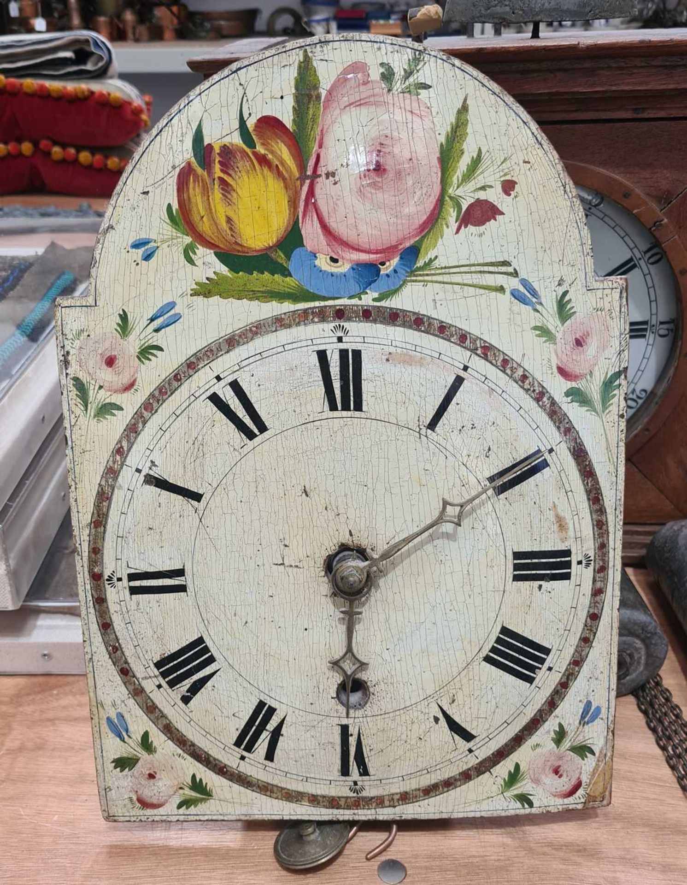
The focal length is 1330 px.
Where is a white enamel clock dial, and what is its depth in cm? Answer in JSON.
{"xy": [343, 434], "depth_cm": 58.1}
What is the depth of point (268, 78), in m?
0.551
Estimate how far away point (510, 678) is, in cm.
60.1
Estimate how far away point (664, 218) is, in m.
0.711
